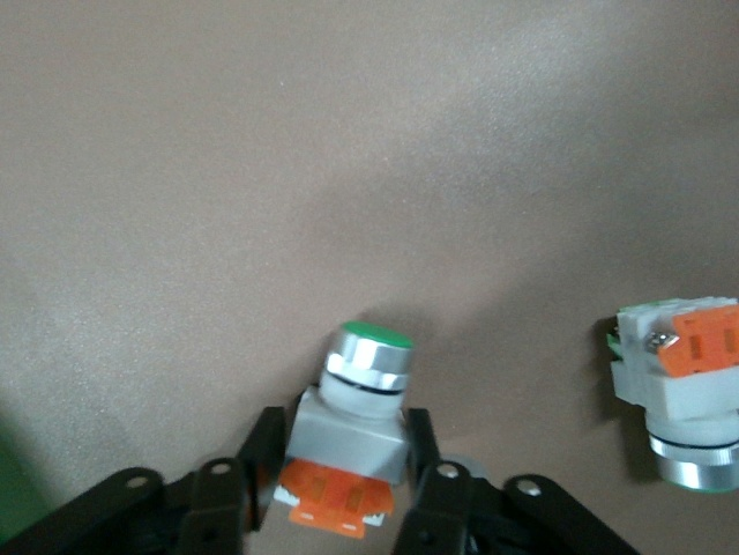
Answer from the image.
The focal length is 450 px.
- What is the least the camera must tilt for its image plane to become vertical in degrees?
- 87°
